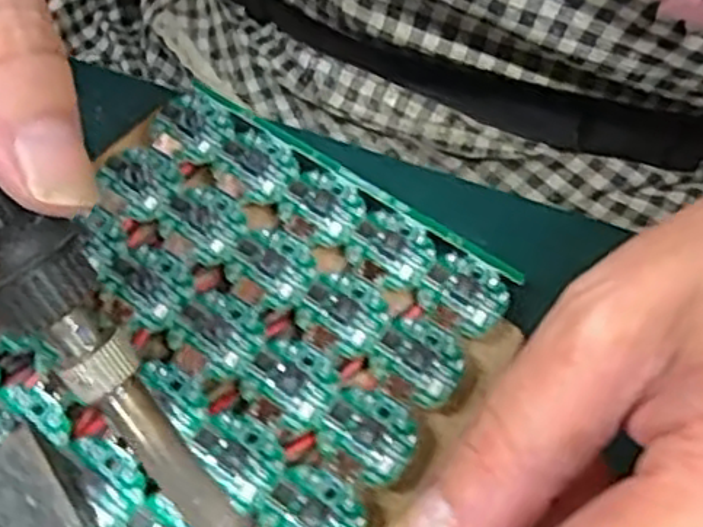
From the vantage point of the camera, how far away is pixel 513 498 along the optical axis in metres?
0.15

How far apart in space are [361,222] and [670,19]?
0.10 metres

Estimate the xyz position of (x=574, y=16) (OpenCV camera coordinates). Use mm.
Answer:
(66, -73, 248)

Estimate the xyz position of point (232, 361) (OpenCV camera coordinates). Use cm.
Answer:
(-2.8, 2.3, 20.5)

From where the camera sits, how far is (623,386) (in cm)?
14.5

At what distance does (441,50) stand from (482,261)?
9.5cm

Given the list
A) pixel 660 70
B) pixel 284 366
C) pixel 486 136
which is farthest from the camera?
pixel 486 136

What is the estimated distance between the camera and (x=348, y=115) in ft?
1.07

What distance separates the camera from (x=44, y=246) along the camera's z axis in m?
0.14

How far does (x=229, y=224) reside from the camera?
22.2cm

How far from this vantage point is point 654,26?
23.8 cm

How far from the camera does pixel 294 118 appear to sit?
344mm

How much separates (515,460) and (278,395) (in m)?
0.07

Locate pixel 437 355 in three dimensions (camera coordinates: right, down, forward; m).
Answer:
(0.021, 0.022, 0.210)

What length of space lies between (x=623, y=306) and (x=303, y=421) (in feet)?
0.28

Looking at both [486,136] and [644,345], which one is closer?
[644,345]

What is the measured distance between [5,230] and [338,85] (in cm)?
20.7

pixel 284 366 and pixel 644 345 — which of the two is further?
pixel 284 366

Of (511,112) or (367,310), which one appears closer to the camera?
(367,310)

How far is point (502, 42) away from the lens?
0.930 ft

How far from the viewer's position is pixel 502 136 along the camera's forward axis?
1.053 ft

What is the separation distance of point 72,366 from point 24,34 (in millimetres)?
56

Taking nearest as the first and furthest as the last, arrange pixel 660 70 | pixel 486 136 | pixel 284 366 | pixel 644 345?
pixel 644 345 < pixel 284 366 < pixel 660 70 < pixel 486 136
